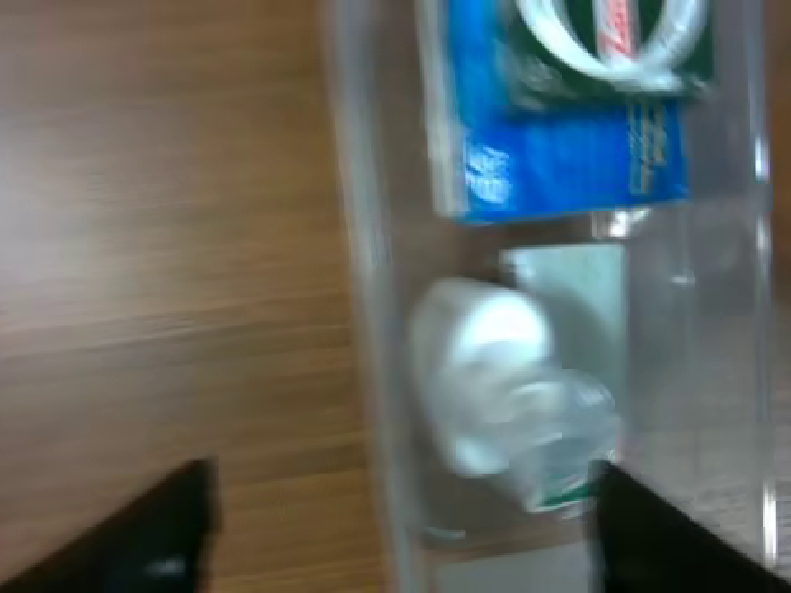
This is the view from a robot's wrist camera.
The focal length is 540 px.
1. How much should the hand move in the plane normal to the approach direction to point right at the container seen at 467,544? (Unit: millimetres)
32 millimetres to the right, then 164 millimetres down
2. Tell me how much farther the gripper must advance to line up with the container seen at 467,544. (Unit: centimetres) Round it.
about 12 centimetres
